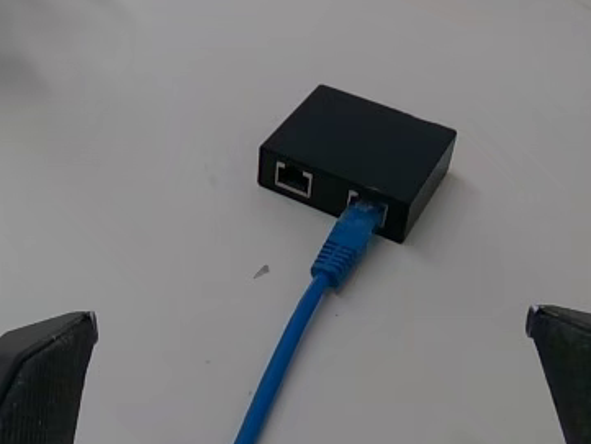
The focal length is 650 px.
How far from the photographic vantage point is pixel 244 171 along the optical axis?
0.234 meters

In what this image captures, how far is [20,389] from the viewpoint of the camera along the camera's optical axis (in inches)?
2.70

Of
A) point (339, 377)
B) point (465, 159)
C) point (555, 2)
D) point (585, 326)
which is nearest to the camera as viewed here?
point (585, 326)

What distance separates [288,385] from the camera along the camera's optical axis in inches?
6.71

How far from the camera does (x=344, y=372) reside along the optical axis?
175mm

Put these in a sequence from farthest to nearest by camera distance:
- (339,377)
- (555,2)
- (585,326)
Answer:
(555,2) > (339,377) > (585,326)

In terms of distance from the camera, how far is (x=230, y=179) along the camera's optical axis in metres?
0.230

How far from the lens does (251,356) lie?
0.581 feet

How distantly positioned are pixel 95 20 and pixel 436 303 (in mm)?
207

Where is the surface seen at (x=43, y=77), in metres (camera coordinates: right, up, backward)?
(-0.105, 0.060, -0.266)

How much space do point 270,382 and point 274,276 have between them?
0.042 meters

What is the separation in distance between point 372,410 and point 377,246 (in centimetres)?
6.1

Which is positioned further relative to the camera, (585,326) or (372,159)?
(372,159)

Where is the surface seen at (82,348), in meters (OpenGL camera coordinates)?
(-0.032, -0.019, -0.093)

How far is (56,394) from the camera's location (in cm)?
8.0

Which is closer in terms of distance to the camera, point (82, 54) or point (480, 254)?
point (480, 254)

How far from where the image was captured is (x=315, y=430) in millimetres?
161

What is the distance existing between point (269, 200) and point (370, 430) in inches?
3.58

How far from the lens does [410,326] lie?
7.45 inches

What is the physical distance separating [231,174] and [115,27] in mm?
115

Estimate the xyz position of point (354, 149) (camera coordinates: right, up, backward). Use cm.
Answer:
(1.9, 2.4, -22.0)

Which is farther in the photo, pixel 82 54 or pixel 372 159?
pixel 82 54

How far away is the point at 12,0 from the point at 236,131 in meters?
0.147
